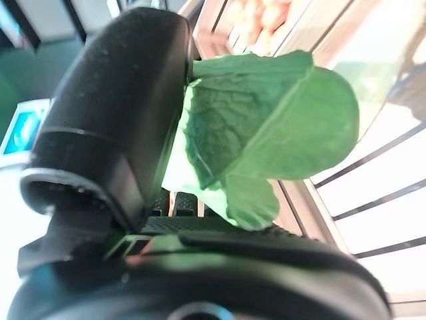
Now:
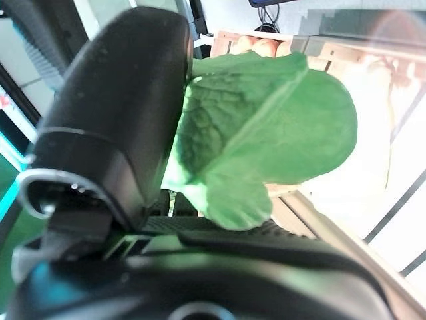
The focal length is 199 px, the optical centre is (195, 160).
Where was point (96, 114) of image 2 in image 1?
on the gripper
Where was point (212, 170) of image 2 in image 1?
moved
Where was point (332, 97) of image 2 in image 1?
moved
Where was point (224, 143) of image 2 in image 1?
moved
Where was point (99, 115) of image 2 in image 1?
on the gripper
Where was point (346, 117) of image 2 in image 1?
moved
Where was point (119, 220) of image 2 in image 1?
on the gripper
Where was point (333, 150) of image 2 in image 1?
moved
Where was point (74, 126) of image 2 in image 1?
on the gripper
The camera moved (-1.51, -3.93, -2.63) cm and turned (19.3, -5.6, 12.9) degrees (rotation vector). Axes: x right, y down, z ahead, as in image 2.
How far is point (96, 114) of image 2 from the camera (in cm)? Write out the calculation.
Same point in image 1: it moves with the camera, so can't triangulate
Estimated depth ≈ 4.9 cm
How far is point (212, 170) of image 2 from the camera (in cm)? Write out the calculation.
Same point in image 1: it moved, so can't triangulate
Estimated depth ≈ 8.1 cm
